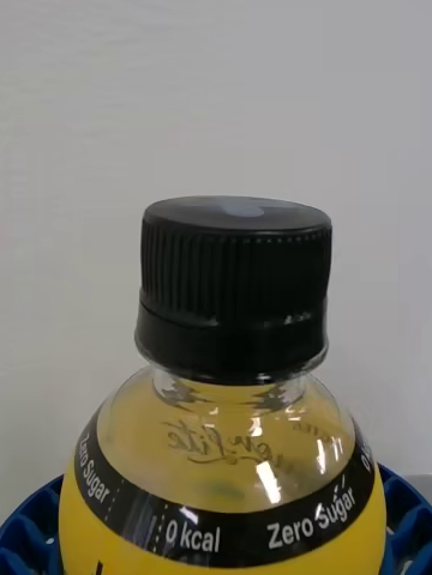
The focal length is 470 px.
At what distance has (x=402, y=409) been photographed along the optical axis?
1.121 ft

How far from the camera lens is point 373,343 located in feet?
0.981

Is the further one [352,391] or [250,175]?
[352,391]

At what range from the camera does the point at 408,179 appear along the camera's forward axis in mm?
272

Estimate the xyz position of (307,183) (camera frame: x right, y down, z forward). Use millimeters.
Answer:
(47, -53, 244)

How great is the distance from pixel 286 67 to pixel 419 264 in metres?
0.153

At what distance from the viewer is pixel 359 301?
0.922 ft

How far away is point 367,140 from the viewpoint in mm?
250

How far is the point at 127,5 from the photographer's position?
0.633 ft

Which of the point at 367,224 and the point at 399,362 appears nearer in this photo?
the point at 367,224

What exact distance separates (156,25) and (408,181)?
162 mm

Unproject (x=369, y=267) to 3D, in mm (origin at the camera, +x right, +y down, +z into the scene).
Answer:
(90, -11, 276)

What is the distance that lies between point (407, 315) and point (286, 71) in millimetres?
176

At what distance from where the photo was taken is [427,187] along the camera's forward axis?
0.283 m

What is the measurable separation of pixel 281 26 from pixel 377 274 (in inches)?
5.72

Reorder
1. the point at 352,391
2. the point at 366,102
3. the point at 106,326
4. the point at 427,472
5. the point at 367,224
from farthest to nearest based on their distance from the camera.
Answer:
the point at 427,472 > the point at 352,391 > the point at 367,224 > the point at 366,102 > the point at 106,326

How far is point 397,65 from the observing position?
24.9cm

